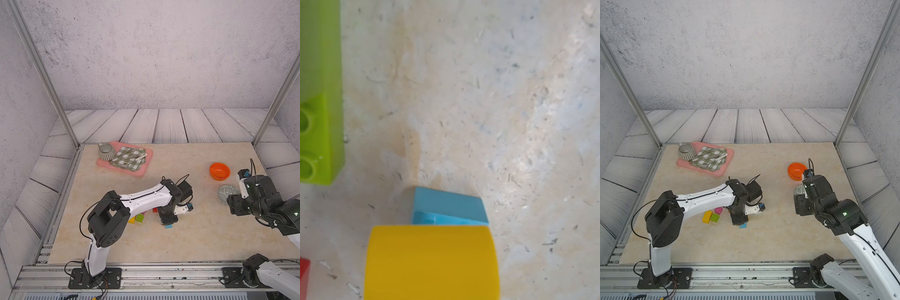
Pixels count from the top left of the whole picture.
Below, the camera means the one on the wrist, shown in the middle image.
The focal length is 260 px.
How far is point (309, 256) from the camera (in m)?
0.14
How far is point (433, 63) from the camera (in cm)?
9.4
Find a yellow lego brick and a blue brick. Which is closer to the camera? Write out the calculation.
Yellow lego brick: pixel (431, 291), depth ≈ 6.4 cm
Blue brick: pixel (448, 205), depth ≈ 11.0 cm
Compare the depths: 6.4 < 11.0
Closer: yellow lego brick
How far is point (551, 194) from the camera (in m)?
0.12
